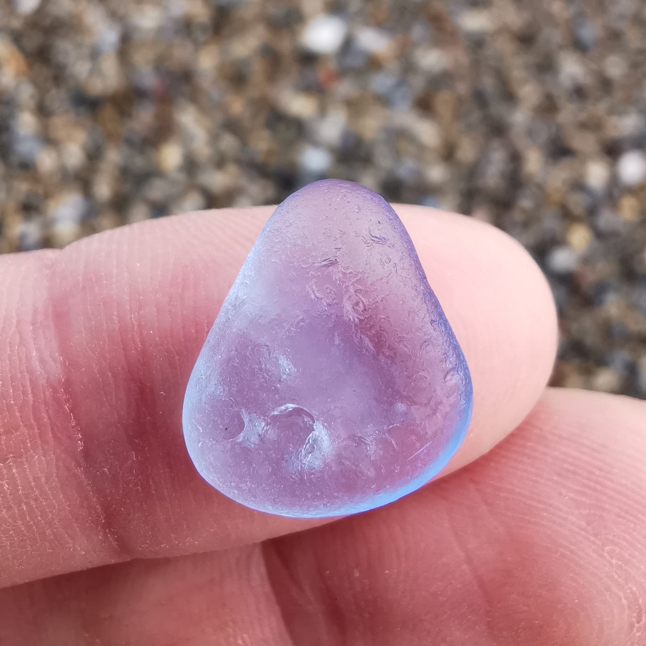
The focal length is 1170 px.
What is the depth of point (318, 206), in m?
0.066
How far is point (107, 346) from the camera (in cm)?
7.3
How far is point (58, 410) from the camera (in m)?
0.072
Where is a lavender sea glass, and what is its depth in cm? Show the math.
Pixel: (328, 366)
Opposite edges: (300, 516), (359, 185)
Size in the image = sqrt((359 - 300)**2 + (516 - 185)**2) = 336 px
Physical size ~ 1.8 cm
Distance from the camera = focal length * physical size / size in the image = 1170 * 1.8 / 336 = 6.3 cm
